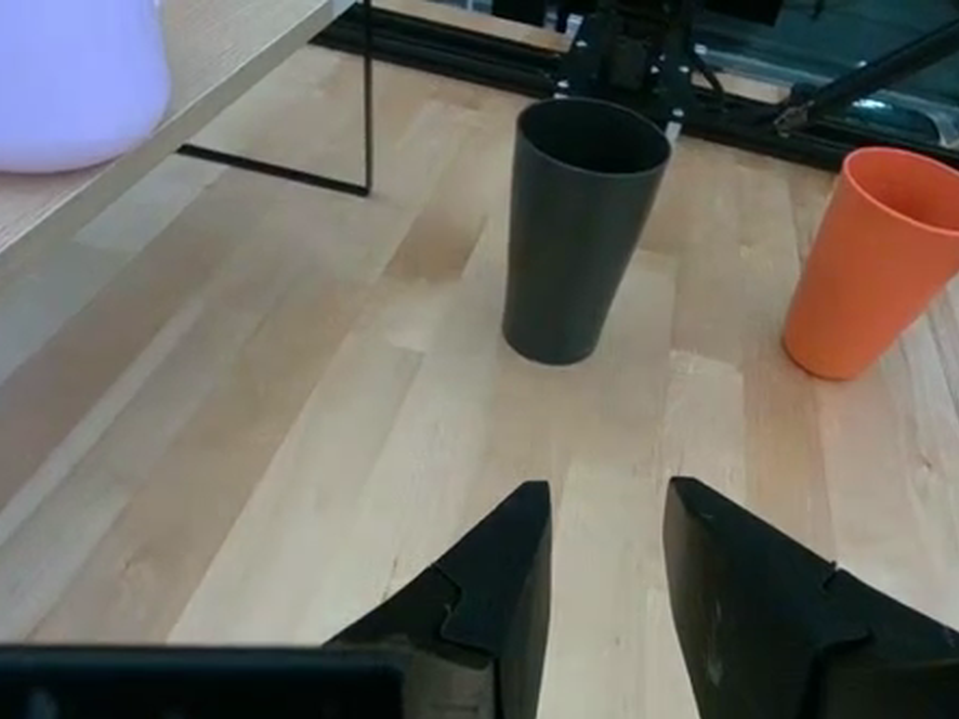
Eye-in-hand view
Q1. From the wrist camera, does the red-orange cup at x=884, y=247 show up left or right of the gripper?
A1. Right.

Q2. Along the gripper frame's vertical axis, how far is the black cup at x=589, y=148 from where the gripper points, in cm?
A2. Up 5.3 centimeters.

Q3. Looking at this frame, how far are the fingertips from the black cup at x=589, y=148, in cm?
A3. Approximately 30.8 centimeters.

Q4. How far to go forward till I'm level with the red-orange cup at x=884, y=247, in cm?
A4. Approximately 27.4 centimeters.

